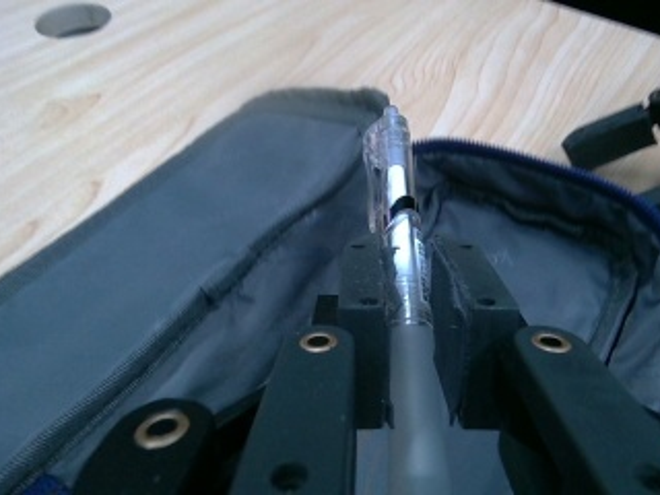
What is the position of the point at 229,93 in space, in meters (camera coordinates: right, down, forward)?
(-0.061, -0.094, 0.279)

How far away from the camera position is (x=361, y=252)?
0.095 metres

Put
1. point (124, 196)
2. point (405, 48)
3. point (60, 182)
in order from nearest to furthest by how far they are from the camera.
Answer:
point (124, 196) < point (60, 182) < point (405, 48)

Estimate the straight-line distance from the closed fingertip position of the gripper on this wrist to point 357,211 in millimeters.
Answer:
78

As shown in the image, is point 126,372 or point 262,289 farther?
point 262,289

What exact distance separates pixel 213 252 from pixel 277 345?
0.135 ft

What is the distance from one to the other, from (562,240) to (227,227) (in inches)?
5.49

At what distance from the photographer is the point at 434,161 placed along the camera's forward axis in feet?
0.648

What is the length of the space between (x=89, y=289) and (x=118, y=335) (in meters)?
0.036

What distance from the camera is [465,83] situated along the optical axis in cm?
28.4

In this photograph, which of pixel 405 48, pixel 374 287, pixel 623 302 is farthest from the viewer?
pixel 405 48

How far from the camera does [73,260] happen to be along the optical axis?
0.188 m

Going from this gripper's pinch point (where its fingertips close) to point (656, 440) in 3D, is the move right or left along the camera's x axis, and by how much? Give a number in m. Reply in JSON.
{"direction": "right", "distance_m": 0.019}

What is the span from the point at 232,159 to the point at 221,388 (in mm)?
105

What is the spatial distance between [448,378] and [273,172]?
0.432ft

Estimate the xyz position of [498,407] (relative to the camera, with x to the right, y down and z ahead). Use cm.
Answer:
(2.9, 2.8, 7.5)

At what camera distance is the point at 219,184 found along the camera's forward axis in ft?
0.654

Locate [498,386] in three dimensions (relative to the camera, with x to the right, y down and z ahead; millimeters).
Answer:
(29, 24, 74)

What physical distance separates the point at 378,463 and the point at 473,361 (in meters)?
0.079

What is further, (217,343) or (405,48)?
(405,48)

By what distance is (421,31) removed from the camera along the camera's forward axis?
1.058 ft

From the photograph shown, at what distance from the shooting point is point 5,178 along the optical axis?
9.41 inches

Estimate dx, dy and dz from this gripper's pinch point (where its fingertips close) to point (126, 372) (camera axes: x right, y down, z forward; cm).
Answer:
(-7.8, 2.9, 2.4)

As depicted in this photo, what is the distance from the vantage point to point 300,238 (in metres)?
0.171

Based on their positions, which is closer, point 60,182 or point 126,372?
point 126,372

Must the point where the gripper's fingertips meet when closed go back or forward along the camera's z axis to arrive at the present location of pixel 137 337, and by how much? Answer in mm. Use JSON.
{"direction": "forward", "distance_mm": 32}

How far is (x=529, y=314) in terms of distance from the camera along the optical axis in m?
0.172
